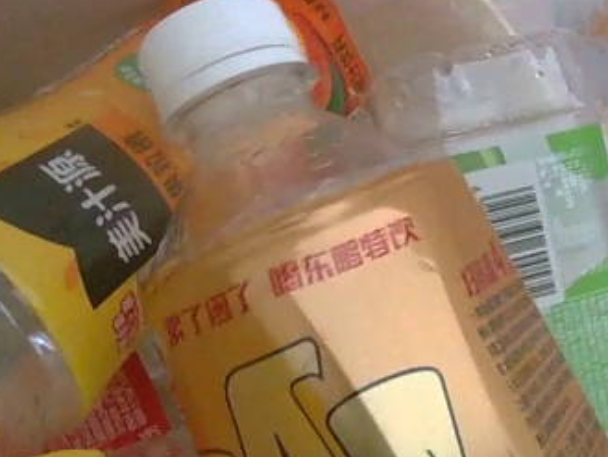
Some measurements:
Input: Depth check: is pixel (533, 454) in front of pixel (590, 47) from the camera's point of view?
1: No 2: Yes
Output: 2
Input: Estimate depth: pixel (350, 200).
1: 12 centimeters 2: 34 centimeters 3: 20 centimeters
Output: 1
Input: Need depth of pixel (352, 328) from the camera.
1: 11 centimeters 2: 47 centimeters 3: 23 centimeters
Output: 1
Input: Guess how far pixel (21, 411) is from the lens.
1: 13 centimeters 2: 19 centimeters
Output: 1
Input: What's the 3D distance pixel (350, 200) to pixel (65, 407)?
1: 3 centimeters 2: 7 centimeters
Output: 2
Input: How far does the camera sit from pixel (65, 407)?
1: 47 centimeters 2: 31 centimeters 3: 21 centimeters 4: 14 centimeters
Output: 4
